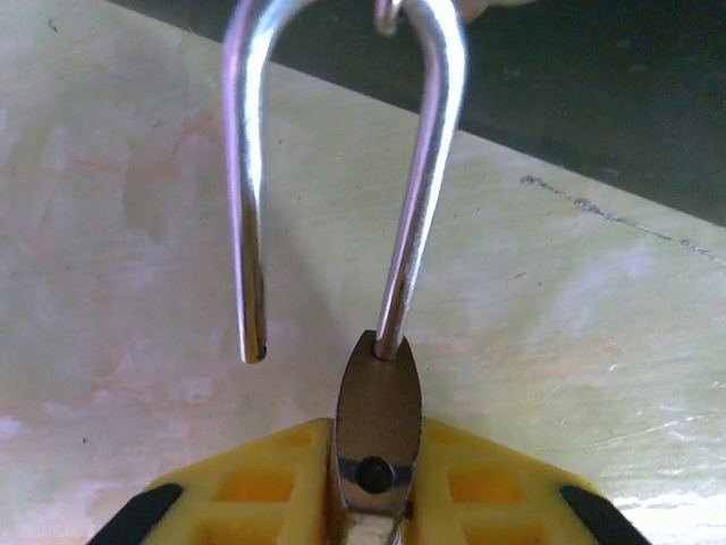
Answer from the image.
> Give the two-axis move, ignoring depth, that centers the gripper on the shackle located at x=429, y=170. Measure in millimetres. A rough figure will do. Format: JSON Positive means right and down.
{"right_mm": 8, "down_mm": -54}
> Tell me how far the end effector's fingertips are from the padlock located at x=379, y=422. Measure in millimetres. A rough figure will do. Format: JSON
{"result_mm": 24}
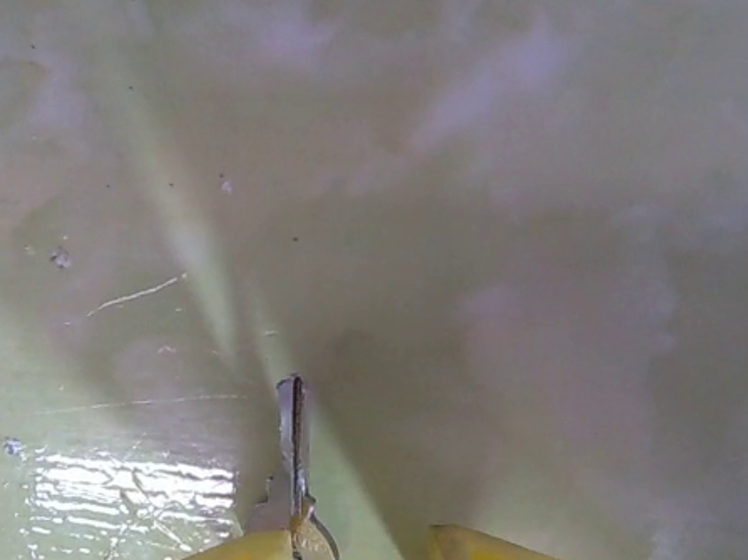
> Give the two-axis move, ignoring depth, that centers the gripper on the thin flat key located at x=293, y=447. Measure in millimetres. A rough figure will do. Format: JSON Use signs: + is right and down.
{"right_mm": -10, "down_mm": -13}
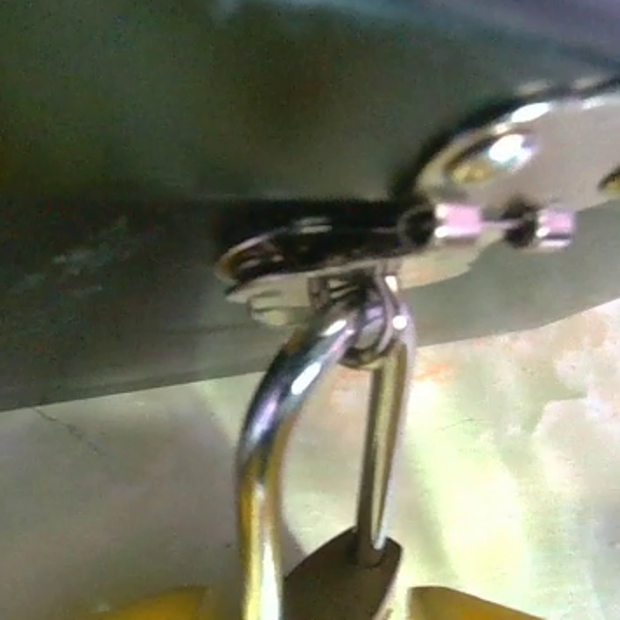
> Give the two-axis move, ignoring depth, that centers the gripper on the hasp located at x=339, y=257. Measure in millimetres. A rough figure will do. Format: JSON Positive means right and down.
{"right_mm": 2, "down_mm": -52}
